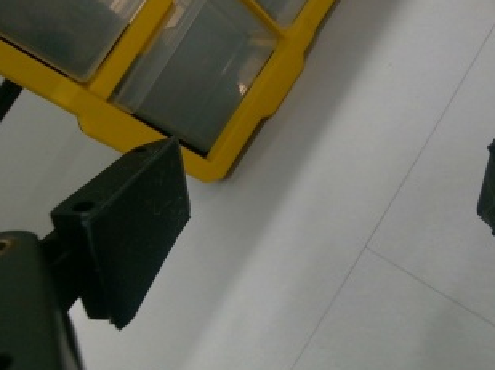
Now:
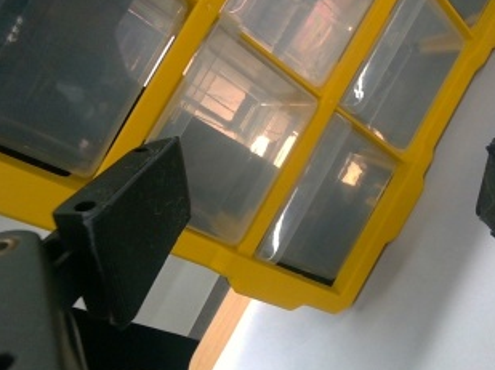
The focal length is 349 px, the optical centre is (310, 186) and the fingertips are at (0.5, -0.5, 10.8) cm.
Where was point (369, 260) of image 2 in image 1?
[243, 132]
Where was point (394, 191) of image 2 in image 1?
[271, 65]
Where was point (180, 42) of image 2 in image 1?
out of view
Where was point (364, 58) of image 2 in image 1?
out of view
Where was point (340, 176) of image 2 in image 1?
[210, 43]
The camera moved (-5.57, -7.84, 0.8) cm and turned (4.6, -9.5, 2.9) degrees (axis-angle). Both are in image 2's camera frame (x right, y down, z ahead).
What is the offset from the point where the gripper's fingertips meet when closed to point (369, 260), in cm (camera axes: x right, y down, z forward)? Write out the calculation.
Match in image 1: (243, 132)
Lens distortion: small
Without the rotation = (243, 132) rotated by (-4.6, 9.5, -2.9) degrees = (300, 163)
Parallax in y = 163 - 260 = -97 px
Pixels from centre = 163 - 186 = -23 px
Depth = (focal length × move down - pixels from centre × move ahead) / parallax = (349 × (-7.84) - (-23) × 0.8) / (-97) = (-2736.16 - (-18.4)) / (-97) = -2717.76 / (-97) = 28.0 cm
Right of the camera = (x - centre x) × depth / focal length = (369 - 310) × 28.0 / 349 = 4.7 cm
Down from the camera = (y - centre y) × depth / focal length = (260 - 186) × 28.0 / 349 = 5.9 cm
Offset = (right, down, depth) - fingertips = (4.7, 5.9, 28.0) - (0.5, -0.5, 10.8) = (4.2, 6.4, 17.2) cm
Between the fingers? no
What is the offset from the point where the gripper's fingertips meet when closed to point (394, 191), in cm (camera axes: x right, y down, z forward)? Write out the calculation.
Match in image 1: (271, 65)
Lens distortion: small
Without the rotation = (271, 65) rotated by (-4.6, 9.5, -2.9) degrees = (324, 97)
Parallax in y = 97 - 191 = -94 px
Pixels from centre = 97 - 186 = -89 px
Depth = (focal length × move down - pixels from centre × move ahead) / parallax = (349 × (-7.84) - (-89) × 0.8) / (-94) = (-2736.16 - (-71.2)) / (-94) = -2664.96 / (-94) = 28.4 cm
Right of the camera = (x - centre x) × depth / focal length = (394 - 310) × 28.4 / 349 = 6.8 cm
Down from the camera = (y - centre y) × depth / focal length = (191 - 186) × 28.4 / 349 = 0.4 cm
Offset = (right, down, depth) - fingertips = (6.8, 0.4, 28.4) - (0.5, -0.5, 10.8) = (6.3, 0.9, 17.6) cm
Between the fingers? no
